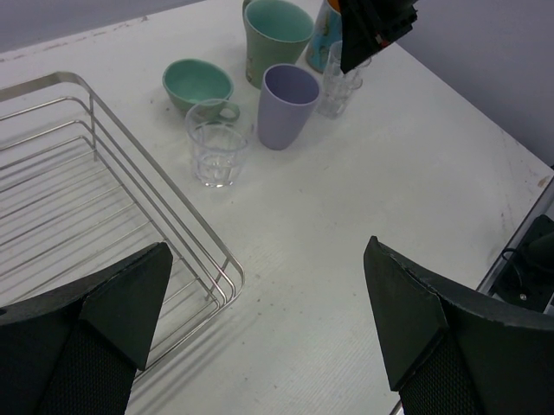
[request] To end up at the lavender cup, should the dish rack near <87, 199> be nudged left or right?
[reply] right
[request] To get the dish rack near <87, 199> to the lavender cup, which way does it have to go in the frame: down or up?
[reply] up
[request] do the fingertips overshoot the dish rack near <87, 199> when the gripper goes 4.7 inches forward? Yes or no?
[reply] no
